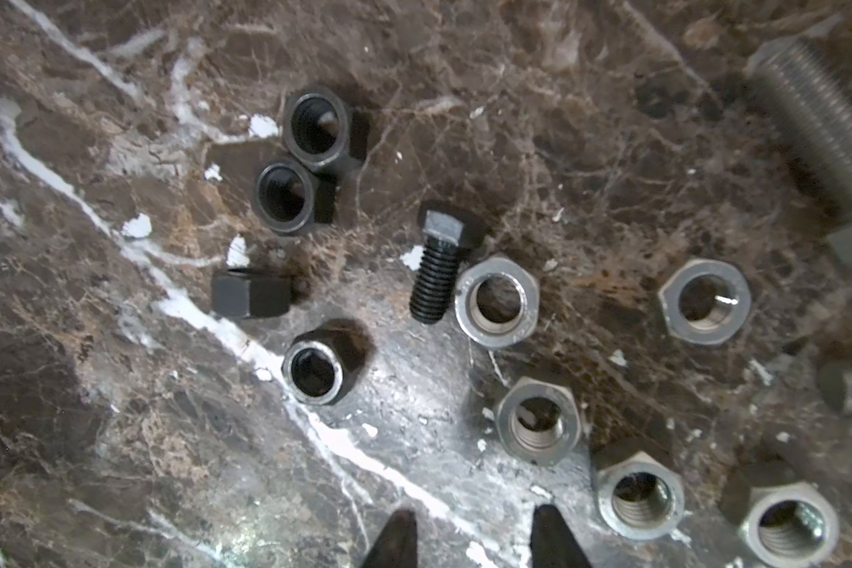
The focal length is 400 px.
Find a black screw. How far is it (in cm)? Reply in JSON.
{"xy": [454, 230], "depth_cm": 10.4}
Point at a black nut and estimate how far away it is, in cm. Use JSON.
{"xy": [248, 294], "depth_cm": 11.3}
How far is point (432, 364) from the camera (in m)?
0.13
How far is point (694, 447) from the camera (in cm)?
12.0
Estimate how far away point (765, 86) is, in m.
0.09
